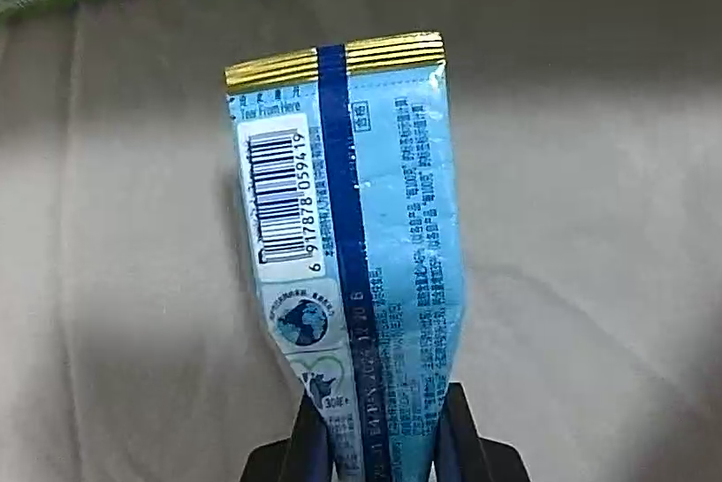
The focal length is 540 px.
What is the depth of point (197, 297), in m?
0.141
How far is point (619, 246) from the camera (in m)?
0.144
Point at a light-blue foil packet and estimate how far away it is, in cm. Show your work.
Location: (342, 132)
Opposite edges: (284, 357), (458, 335)
Span in the image = √((458 − 284)² + (357 − 335)²) = 175 px
Physical span ≈ 3.5 cm
Depth = focal length × physical span ÷ span in the image = 540 × 3.5 ÷ 175 = 10.8 cm
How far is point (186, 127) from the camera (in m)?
0.140
